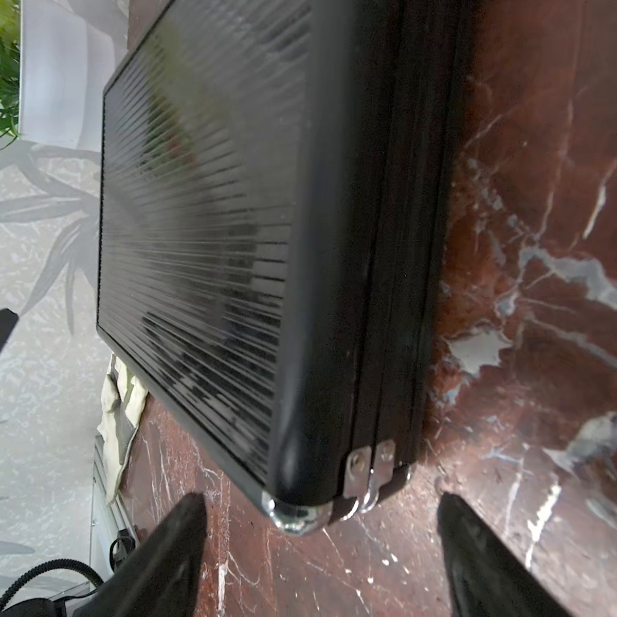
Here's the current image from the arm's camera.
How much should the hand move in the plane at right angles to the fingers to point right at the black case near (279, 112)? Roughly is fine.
Translate 0 inches left and 4 inches up.
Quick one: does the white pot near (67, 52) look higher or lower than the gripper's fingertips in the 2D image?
The white pot near (67, 52) is higher in the 2D image.
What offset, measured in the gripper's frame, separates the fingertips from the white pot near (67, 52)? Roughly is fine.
Should be 9 inches left, 6 inches up and 13 inches forward.
